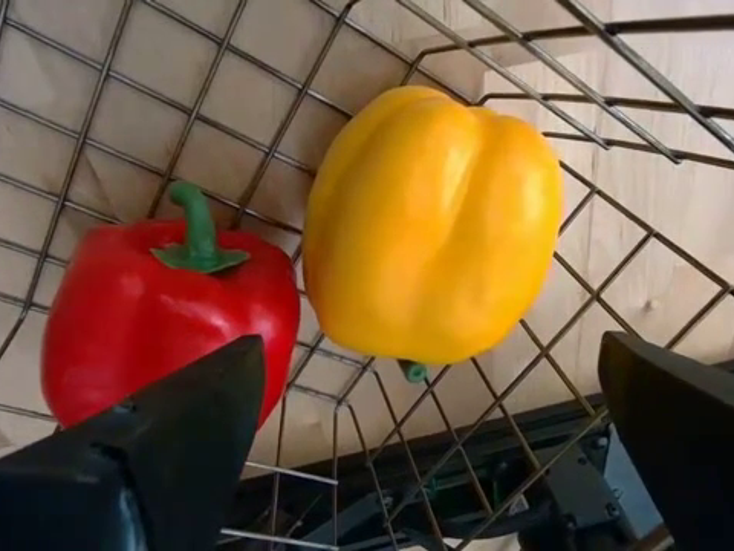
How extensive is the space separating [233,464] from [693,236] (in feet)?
0.760

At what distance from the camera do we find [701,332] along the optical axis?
0.264 m

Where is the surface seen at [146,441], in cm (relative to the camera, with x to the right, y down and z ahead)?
(-2.8, 2.1, 6.4)

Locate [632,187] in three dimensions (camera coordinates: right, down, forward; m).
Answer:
(0.115, -0.038, 0.210)

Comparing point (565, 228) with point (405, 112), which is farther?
point (565, 228)

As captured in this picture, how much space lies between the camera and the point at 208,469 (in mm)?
82

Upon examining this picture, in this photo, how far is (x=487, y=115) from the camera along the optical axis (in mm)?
137

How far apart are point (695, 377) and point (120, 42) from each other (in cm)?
17.8

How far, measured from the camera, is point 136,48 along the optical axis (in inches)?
6.23

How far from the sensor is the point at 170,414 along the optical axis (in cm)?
7.0

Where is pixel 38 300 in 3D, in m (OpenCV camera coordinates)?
(-0.131, 0.010, 0.200)

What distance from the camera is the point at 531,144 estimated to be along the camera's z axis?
133 millimetres

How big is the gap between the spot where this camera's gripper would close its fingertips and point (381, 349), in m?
0.041

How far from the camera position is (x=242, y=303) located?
0.465 ft

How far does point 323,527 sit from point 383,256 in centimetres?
18.9

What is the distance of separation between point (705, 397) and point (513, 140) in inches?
3.18

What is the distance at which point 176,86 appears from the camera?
16.6 cm

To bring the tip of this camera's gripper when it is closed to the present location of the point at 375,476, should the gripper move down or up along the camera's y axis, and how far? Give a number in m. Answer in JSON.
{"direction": "down", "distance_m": 0.087}

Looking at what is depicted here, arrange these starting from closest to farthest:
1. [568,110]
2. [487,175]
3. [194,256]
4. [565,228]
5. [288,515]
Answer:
[487,175] → [194,256] → [568,110] → [565,228] → [288,515]

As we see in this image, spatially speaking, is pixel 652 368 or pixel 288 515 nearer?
pixel 652 368

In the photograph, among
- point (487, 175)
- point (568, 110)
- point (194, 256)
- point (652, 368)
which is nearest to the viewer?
point (652, 368)

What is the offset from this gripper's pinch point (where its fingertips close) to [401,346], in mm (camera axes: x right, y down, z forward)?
(-4, 2, 37)

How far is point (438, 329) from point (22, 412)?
0.192m

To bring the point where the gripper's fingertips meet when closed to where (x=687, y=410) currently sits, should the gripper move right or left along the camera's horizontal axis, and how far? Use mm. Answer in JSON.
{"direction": "right", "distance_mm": 38}

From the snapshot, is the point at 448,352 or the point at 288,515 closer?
the point at 448,352

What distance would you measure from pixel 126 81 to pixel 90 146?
0.088 ft

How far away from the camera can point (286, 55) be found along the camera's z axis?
0.165m
